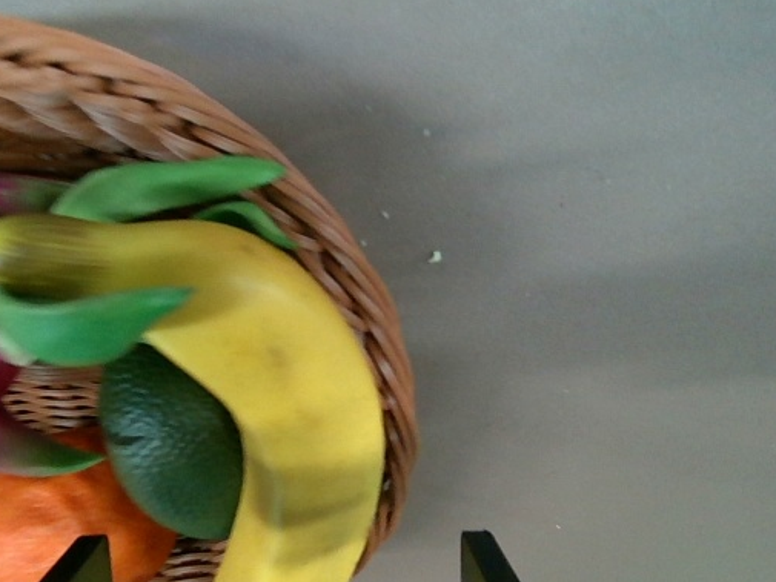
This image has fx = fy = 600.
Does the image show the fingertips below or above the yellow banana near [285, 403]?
Below.
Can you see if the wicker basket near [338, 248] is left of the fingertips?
No.
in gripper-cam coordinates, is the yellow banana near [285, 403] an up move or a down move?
up
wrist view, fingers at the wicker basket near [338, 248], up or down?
up
